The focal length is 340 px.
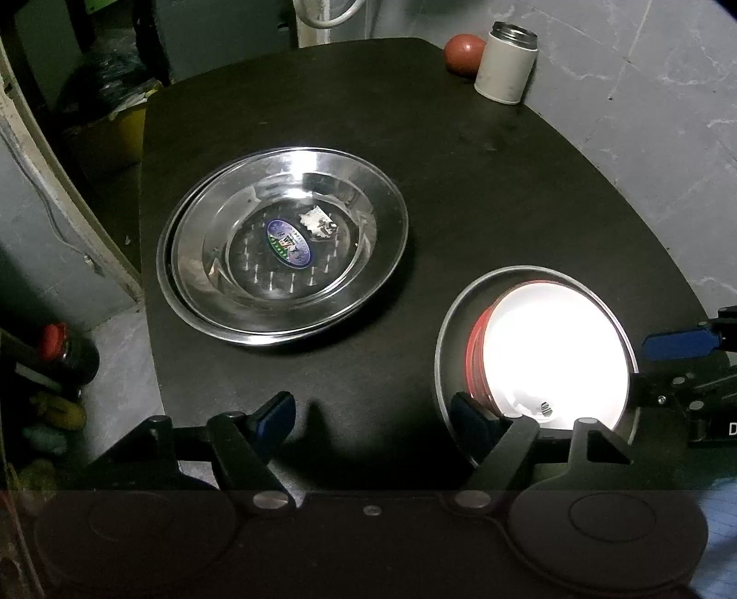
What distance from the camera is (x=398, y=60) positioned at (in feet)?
1.359

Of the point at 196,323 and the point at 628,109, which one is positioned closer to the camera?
the point at 196,323

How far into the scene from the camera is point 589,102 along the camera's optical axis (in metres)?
0.295

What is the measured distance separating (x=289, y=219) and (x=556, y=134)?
356mm

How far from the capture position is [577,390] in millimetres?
154

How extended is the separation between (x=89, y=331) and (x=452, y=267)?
1.357 metres

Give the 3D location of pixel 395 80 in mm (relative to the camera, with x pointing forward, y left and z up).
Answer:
(378, -29, 312)

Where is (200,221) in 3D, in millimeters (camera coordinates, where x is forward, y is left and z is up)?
(222, 126, 69)

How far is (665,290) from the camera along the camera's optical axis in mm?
254

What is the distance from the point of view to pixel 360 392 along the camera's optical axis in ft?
0.659

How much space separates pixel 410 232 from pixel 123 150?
1764 mm

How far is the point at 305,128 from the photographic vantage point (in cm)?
31.4

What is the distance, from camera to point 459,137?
322 millimetres

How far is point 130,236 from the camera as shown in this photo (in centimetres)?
97.5

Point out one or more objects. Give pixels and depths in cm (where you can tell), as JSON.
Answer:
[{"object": "steel plate", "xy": [449, 332]}, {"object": "black table", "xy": [460, 194], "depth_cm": 28.1}]

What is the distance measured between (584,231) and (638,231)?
0.093m

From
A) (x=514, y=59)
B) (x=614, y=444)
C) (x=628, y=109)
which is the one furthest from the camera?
(x=514, y=59)

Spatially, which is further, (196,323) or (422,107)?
(422,107)
